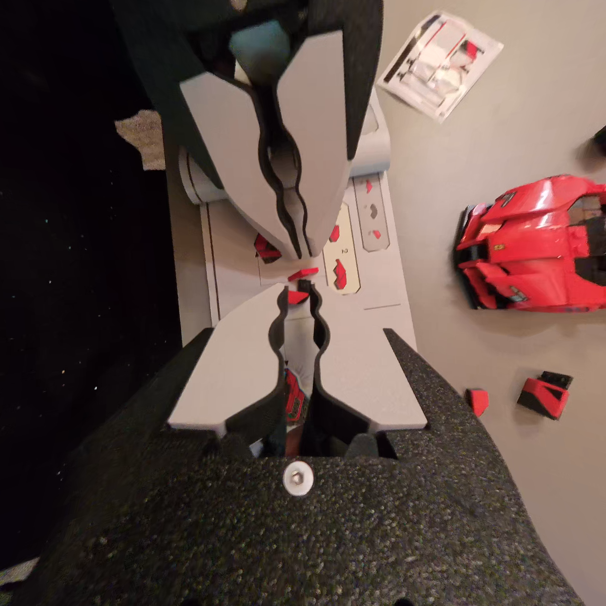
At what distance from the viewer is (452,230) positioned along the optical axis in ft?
0.526

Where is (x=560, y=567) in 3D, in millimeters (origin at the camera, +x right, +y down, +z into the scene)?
(139, 142, 137)

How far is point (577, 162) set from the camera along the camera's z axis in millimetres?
156

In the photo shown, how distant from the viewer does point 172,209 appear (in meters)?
0.180

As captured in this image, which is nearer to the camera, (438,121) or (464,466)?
(464,466)

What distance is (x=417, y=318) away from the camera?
6.20 inches

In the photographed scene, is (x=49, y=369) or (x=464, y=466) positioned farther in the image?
(x=49, y=369)

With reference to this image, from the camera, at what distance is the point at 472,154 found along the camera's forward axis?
0.536 feet

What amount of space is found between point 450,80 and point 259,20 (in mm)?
147

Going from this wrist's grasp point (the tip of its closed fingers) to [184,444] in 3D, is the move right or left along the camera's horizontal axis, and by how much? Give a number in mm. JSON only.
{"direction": "left", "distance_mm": 26}

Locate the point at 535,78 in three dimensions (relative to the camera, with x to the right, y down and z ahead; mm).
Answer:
(149, -145, 164)

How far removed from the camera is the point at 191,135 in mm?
109

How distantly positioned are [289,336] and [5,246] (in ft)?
0.498

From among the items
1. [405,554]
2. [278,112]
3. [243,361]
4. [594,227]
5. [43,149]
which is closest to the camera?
[405,554]

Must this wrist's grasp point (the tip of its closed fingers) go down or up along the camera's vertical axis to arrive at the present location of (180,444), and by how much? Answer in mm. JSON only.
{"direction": "down", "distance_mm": 42}

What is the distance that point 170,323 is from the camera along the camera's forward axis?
0.580ft

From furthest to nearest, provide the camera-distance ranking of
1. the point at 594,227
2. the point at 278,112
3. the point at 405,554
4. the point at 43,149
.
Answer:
the point at 43,149 → the point at 594,227 → the point at 278,112 → the point at 405,554

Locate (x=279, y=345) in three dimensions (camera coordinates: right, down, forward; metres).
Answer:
(-0.010, 0.018, 0.105)

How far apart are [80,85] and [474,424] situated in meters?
0.284

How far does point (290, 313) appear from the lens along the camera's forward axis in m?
0.165

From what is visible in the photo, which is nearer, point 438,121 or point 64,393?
point 64,393

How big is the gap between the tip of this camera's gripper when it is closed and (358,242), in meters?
0.053

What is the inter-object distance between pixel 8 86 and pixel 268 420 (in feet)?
0.717

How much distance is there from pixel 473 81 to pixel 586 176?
93mm

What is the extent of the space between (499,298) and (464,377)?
0.051 metres

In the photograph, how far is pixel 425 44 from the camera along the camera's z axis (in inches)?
6.77

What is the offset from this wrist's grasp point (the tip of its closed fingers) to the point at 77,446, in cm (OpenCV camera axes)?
(-14.3, 10.1, 1.8)
